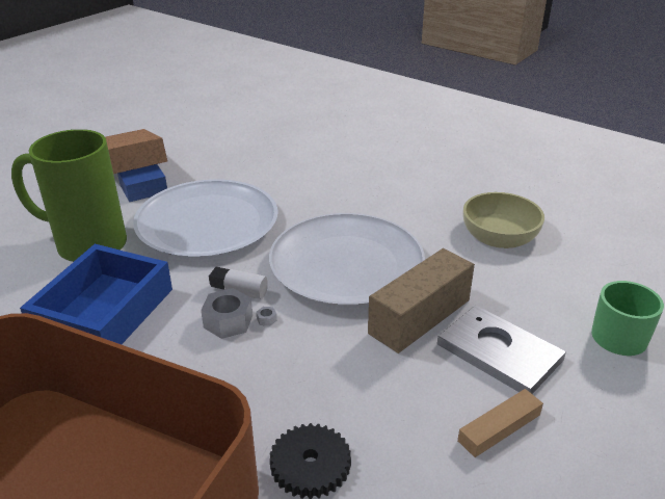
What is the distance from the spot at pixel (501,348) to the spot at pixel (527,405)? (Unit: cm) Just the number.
7
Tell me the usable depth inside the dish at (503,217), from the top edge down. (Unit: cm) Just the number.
2
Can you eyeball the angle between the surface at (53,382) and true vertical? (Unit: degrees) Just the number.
0
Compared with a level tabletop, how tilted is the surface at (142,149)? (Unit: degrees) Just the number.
73
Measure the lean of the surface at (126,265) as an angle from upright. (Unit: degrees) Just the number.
0
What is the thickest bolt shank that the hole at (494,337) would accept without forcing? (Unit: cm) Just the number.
3
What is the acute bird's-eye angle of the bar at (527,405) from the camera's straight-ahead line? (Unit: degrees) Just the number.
55
